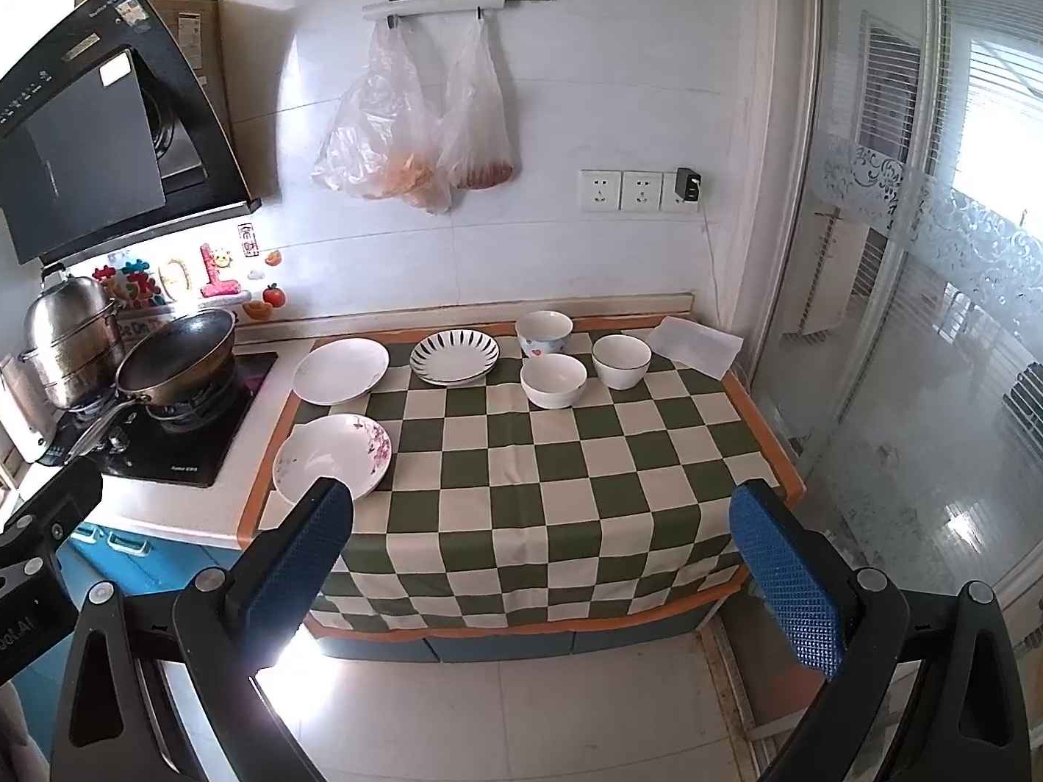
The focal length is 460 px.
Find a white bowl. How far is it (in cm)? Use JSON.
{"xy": [550, 378], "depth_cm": 83.2}
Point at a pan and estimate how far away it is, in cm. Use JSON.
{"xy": [178, 358], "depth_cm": 76.2}
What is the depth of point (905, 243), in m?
0.50
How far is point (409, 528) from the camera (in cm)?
58.4
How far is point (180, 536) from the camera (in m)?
0.52
